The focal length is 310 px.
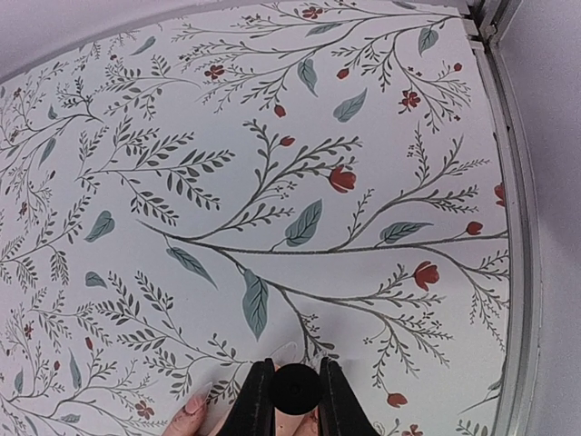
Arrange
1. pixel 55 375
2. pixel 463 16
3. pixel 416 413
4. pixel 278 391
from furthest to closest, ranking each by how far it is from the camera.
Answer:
pixel 463 16
pixel 55 375
pixel 416 413
pixel 278 391

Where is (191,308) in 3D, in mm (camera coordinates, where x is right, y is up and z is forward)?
(-61, -56, 176)

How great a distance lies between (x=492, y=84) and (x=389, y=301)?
189 mm

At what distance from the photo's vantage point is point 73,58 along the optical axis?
250mm

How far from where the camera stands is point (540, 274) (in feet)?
0.626

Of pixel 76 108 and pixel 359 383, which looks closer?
pixel 359 383

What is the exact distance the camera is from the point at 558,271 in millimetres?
171

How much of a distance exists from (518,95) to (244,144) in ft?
0.825

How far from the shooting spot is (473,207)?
165 mm

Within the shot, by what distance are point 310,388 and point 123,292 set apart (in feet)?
0.533

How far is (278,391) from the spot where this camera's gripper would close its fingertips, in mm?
21

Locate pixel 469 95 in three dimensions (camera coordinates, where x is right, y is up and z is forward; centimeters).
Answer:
(12.4, 8.4, 18.0)

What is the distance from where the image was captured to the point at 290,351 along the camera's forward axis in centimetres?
16.4

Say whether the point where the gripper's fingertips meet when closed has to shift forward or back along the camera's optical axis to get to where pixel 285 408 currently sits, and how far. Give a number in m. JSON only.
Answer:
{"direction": "back", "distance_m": 0.025}

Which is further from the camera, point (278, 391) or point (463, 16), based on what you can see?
point (463, 16)

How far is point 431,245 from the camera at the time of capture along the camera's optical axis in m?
0.165

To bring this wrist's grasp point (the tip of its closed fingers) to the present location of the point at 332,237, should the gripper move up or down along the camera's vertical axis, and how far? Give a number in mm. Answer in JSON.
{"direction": "up", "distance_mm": 41}

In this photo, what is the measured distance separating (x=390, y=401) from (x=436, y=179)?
133 mm

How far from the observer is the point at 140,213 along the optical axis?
19.5 centimetres

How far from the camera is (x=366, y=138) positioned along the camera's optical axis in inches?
7.23

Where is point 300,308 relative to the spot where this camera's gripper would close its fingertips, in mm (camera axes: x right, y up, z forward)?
(3, 1, 75)

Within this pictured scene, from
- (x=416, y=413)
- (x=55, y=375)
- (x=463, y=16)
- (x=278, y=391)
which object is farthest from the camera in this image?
(x=463, y=16)

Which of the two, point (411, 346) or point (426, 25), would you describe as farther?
point (426, 25)

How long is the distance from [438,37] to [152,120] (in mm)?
228

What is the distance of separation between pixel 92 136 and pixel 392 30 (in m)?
0.258

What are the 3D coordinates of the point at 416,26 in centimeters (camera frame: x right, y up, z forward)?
(9.8, 14.9, 19.8)

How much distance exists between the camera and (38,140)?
232 mm
